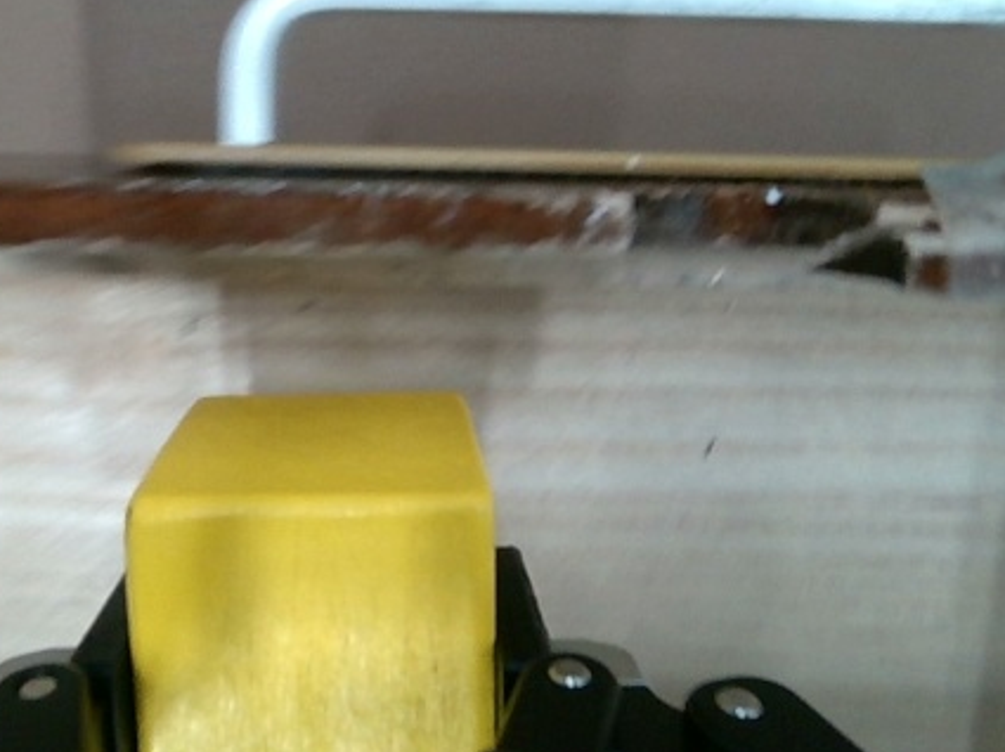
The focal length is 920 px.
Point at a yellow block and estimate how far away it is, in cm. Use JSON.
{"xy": [315, 592], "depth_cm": 11.7}
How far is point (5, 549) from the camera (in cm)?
20.6
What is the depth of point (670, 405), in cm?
19.9
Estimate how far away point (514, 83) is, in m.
0.30
